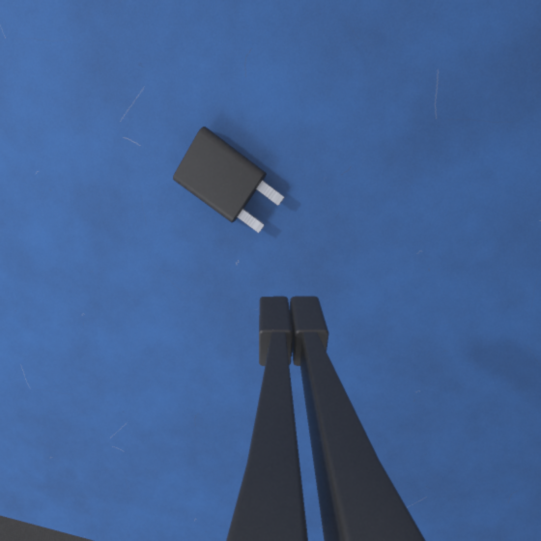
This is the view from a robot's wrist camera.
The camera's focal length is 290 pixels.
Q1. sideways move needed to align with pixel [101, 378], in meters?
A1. Best guess: 0.152 meters to the left.

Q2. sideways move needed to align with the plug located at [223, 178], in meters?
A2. Best guess: 0.035 meters to the left.

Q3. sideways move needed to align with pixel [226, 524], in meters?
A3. Best guess: 0.050 meters to the left.

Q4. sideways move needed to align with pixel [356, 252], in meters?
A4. Best guess: 0.053 meters to the right.

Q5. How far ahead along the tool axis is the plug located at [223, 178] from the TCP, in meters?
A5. Roughly 0.091 meters ahead of the tips.

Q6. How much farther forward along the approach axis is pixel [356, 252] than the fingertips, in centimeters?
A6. Pixel [356, 252]: 8.5 centimeters.

